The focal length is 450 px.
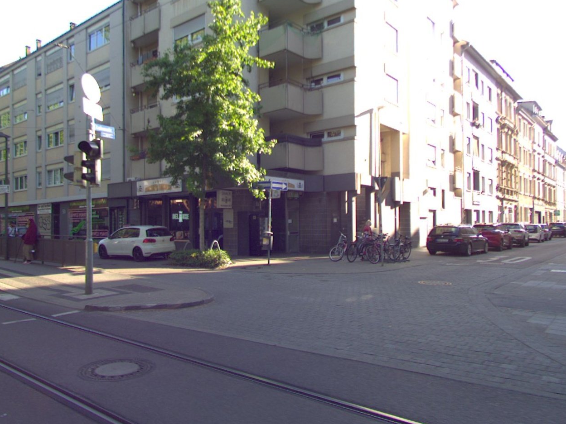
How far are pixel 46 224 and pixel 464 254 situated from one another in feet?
93.8

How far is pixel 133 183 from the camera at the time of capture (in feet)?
75.6

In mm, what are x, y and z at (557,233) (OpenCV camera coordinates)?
(28888, 2268, 50473)

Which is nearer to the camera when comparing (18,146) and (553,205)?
(18,146)

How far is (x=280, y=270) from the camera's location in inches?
573

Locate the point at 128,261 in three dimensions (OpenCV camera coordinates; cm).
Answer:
(-654, 206, 1865)

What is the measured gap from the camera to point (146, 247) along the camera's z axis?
1801cm

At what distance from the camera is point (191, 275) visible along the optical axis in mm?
12896

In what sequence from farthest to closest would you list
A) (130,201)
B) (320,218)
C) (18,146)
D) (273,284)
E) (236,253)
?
(18,146), (130,201), (320,218), (236,253), (273,284)

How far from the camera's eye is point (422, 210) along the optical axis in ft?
94.0

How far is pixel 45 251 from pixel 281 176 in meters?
10.3

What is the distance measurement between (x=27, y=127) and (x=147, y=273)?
28.5 metres

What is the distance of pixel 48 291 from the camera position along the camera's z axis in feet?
31.8

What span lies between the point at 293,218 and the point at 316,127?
4.58 metres

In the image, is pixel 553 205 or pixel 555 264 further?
pixel 553 205

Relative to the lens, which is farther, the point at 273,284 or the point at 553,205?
the point at 553,205

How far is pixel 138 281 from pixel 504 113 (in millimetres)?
46356

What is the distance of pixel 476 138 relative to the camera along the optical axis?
39.3 metres

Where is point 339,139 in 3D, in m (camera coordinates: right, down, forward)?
(2.65, -3.40, 22.00)

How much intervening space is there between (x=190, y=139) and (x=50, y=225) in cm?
2258

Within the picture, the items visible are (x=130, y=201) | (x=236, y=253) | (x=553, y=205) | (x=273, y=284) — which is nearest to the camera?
(x=273, y=284)

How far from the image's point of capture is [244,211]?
21112 millimetres

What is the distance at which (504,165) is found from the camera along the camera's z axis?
46.5 m
